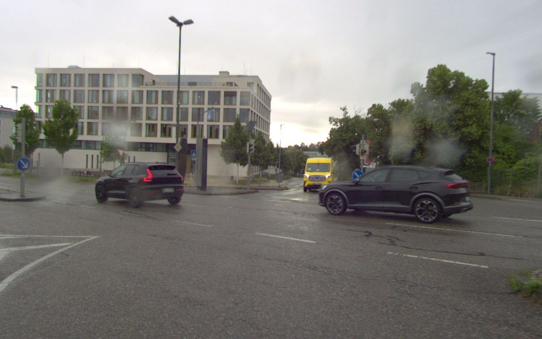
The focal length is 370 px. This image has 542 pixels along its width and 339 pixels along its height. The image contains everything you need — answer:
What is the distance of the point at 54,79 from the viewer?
76.8 m

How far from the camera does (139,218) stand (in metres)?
10.9

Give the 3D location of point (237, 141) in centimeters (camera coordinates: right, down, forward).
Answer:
(-365, -299, 3956)

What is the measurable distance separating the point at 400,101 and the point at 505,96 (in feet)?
54.0

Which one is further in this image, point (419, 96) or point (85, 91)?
point (85, 91)

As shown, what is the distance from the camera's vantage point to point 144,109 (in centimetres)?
7410

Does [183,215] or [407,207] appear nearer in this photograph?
[407,207]

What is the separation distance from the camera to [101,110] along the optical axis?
7539cm

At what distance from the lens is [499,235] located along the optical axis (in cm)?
802

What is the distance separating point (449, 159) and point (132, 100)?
62.3m

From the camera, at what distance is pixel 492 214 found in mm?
8880

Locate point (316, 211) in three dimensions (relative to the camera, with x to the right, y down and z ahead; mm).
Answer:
(1543, 1405, 12644)

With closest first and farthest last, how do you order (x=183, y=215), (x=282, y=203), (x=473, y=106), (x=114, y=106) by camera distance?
(x=183, y=215), (x=282, y=203), (x=473, y=106), (x=114, y=106)

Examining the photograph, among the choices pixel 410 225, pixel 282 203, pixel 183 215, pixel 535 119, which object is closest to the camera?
pixel 410 225

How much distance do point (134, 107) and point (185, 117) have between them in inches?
431

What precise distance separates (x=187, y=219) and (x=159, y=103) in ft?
222

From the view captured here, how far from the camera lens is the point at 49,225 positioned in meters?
9.40

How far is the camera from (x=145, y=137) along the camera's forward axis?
74.3 metres

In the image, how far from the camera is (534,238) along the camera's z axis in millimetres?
7811

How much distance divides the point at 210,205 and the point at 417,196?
806 cm

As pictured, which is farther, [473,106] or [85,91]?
[85,91]

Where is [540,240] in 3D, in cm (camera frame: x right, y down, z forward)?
(541, 139, 757)

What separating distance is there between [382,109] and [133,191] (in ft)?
143
